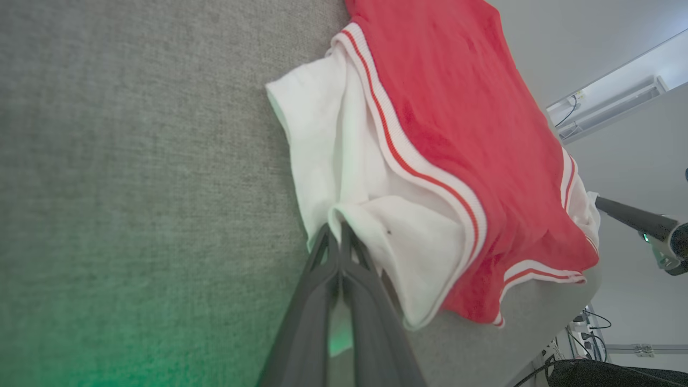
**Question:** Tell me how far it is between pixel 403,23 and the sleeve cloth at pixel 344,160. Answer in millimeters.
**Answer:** 105 mm.

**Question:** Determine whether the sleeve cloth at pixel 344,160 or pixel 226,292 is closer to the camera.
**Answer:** Pixel 226,292.

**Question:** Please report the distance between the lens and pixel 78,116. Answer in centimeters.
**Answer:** 6.6 cm.

